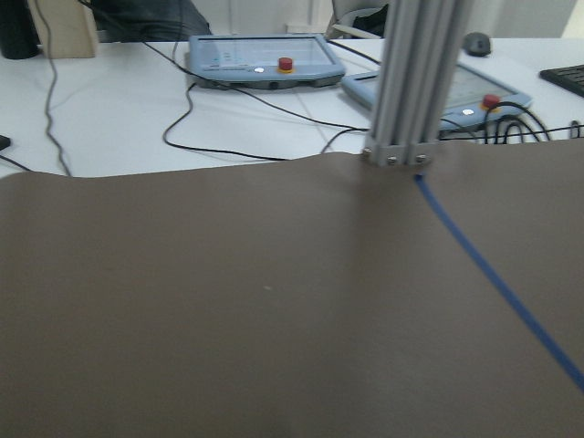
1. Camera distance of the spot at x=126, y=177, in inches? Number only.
15.3
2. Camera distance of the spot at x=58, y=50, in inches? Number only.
31.9
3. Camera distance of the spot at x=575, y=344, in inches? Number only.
11.1
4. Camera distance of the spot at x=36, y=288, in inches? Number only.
11.3
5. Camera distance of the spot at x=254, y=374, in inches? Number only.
9.9
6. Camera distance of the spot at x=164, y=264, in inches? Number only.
12.3
